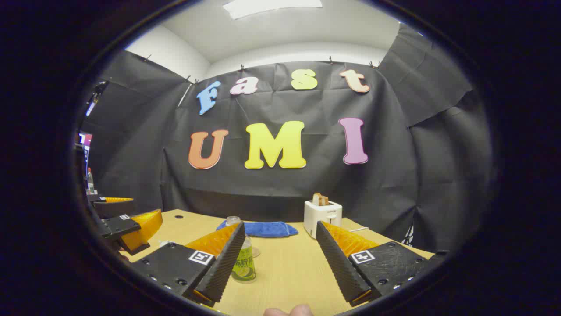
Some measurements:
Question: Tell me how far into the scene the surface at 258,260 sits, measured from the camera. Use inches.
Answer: About 13.1 inches.

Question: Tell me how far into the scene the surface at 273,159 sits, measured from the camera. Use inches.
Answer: About 31.1 inches.

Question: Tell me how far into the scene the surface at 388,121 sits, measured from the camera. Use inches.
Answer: About 27.3 inches.

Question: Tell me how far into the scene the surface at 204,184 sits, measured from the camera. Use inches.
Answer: About 32.1 inches.

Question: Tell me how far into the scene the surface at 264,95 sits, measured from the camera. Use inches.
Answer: About 37.3 inches.

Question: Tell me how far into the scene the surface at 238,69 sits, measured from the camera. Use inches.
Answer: About 46.7 inches.

